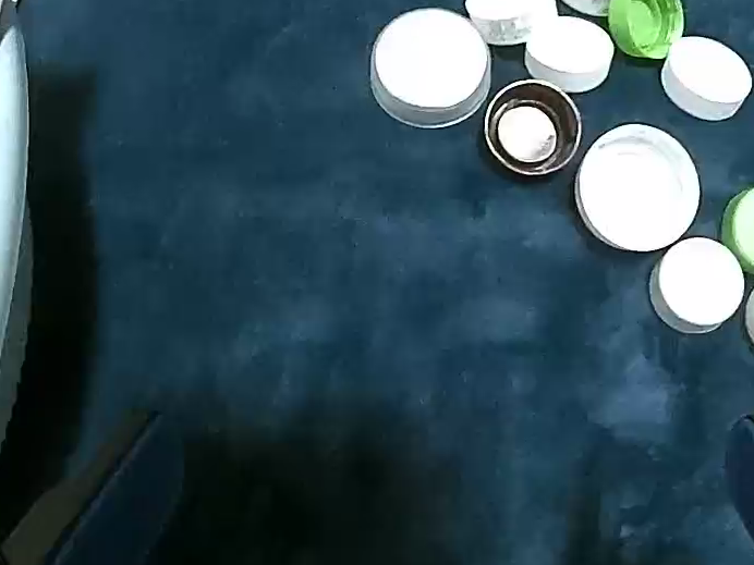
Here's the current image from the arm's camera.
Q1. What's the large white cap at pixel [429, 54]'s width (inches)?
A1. 1.6 inches

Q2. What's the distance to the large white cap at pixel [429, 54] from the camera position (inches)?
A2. 8.6 inches

